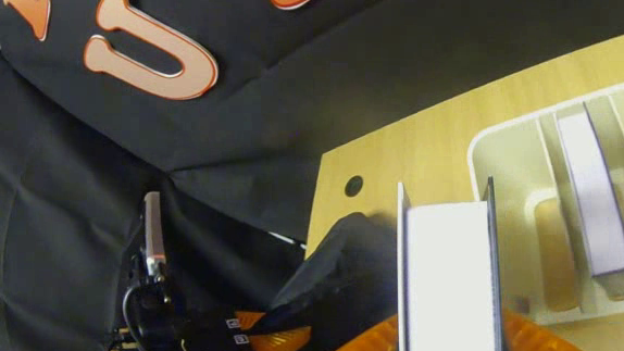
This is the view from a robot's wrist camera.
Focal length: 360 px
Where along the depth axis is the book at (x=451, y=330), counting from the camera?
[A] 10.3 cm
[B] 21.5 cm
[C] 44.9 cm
[A] 10.3 cm

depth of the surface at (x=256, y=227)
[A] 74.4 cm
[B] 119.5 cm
[B] 119.5 cm

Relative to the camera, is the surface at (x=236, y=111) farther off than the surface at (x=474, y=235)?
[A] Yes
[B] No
[A] Yes

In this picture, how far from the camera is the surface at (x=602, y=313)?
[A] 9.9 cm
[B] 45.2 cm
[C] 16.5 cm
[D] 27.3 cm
[D] 27.3 cm

